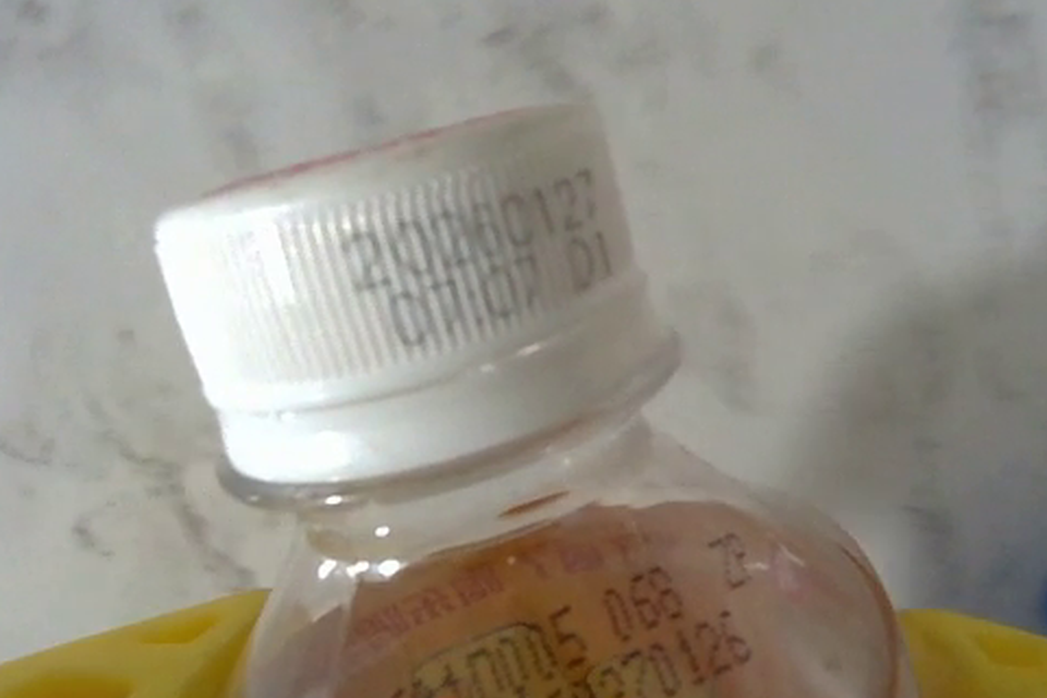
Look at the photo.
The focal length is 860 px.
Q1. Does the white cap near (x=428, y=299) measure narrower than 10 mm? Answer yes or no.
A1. no

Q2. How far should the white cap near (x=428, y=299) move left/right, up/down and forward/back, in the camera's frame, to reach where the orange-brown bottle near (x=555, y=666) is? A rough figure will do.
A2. right 10 mm, down 28 mm and forward 1 mm

